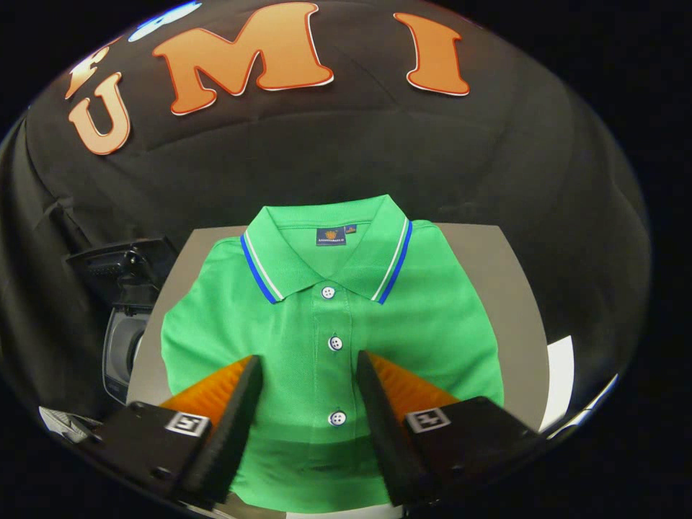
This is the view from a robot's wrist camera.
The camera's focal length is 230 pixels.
From the viewpoint of this photo, the surface at [218, 147] is 16.8 in away.
The surface at [130, 180] appears at a camera distance of 16.6 in.
The camera sees the surface at [237, 213] at a depth of 23.9 in.
Looking at the surface at [315, 189] and the surface at [201, 135], the camera sits closer to the surface at [201, 135].
Between the surface at [433, 121] and the surface at [127, 227], the nearer to the camera turns out to be the surface at [433, 121].
The direct distance between the surface at [237, 213] and the surface at [218, 147] works out to 9.4 in.
